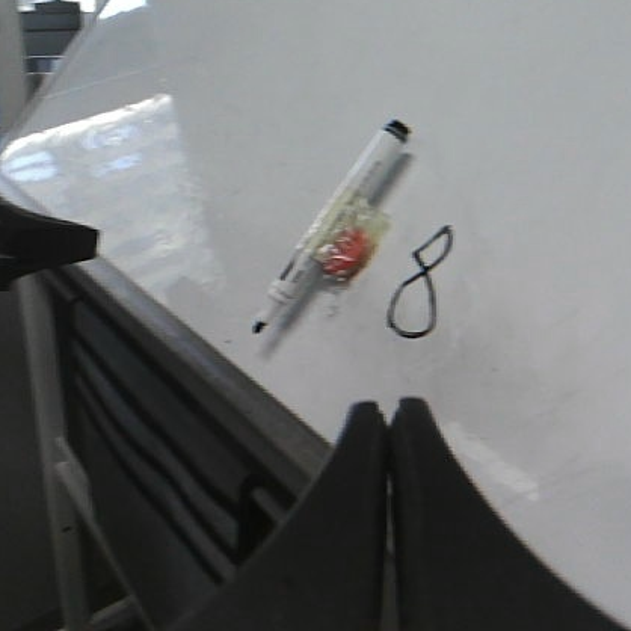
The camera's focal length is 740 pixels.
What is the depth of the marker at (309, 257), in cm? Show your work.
True span ≈ 14.8 cm
Edges: (256, 332), (404, 126)
Span in the image = √((404 − 256)² + (332 − 126)²) = 254 px
Depth = focal length × true span / span in the image = 740 × 14.8 / 254 = 43.1 cm
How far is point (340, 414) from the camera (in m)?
0.368
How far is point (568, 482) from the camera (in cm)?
28.1
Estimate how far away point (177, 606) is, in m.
0.617
